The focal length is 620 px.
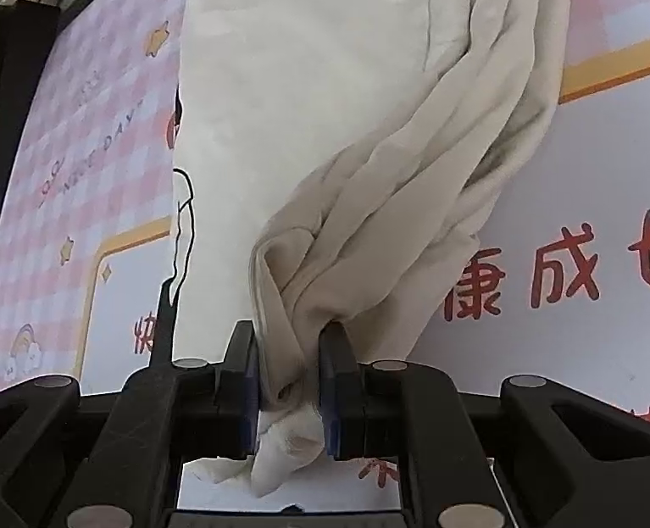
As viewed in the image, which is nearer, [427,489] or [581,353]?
[427,489]

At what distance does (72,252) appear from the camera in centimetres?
51.3

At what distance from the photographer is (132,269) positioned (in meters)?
0.424

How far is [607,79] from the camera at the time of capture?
0.210m

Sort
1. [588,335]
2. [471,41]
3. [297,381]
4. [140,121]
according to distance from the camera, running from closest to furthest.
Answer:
[297,381] → [588,335] → [471,41] → [140,121]

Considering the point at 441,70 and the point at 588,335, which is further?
the point at 441,70

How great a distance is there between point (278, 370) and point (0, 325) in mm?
588

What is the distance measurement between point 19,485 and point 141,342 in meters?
0.336

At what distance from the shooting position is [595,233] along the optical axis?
0.202 metres

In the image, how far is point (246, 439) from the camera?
0.097 m

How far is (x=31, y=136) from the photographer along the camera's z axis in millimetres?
720

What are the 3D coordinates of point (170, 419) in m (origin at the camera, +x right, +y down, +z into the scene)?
(-0.020, 0.021, 0.082)

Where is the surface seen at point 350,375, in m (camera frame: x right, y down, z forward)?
(0.004, 0.019, 0.104)

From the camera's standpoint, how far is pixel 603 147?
0.206 meters

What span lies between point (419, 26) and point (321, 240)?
142 millimetres

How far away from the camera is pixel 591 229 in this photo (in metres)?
0.203

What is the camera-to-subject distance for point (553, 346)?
0.668 feet

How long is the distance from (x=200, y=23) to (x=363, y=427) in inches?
13.44

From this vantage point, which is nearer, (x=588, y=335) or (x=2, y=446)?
(x=2, y=446)

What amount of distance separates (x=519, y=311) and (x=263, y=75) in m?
0.188

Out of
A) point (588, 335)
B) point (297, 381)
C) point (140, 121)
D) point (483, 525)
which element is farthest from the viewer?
point (140, 121)

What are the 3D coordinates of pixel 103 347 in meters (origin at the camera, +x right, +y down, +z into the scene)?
(-0.155, 0.062, 0.428)

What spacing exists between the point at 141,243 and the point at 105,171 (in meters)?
0.122
